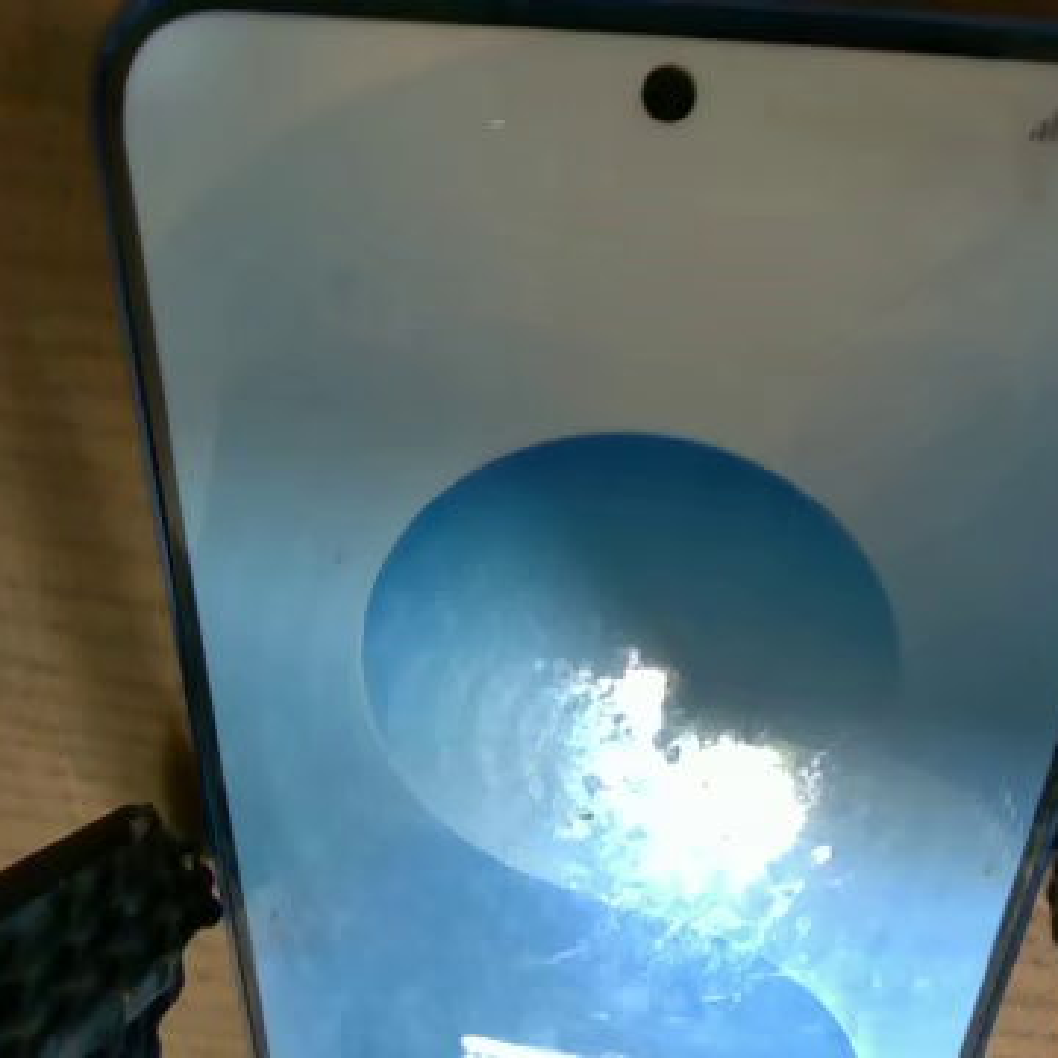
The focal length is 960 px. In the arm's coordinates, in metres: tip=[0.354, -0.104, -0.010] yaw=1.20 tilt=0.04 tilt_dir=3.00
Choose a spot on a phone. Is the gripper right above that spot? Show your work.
Phone: pixel (671, 312)
Going straight down, the gripper lands at: (621, 868)
Offset right in the picture ≈ 0.003 m
Offset up in the picture ≈ 0.056 m
Picture right, in the arm's axes = (cos(yaw), sin(yaw)) = (cos(1.20), sin(1.20)) = (0.362, 0.932)
Picture up, in the arm's axes = (-sin(yaw), cos(yaw)) = (-0.932, 0.362)
Move = offset right · picture right + offset up · picture up = 0.003 · (0.362, 0.932) + 0.056 · (-0.932, 0.362) = (-0.051, 0.023) m
Goal = tip + move = (0.354, -0.104) + (-0.051, 0.023) = (0.303, -0.081) m
Length of the move = √((-0.051)² + 0.023²) = 0.056 m
Lined up (within 0.02 m)? 0.056 ≥ 0.02, so no
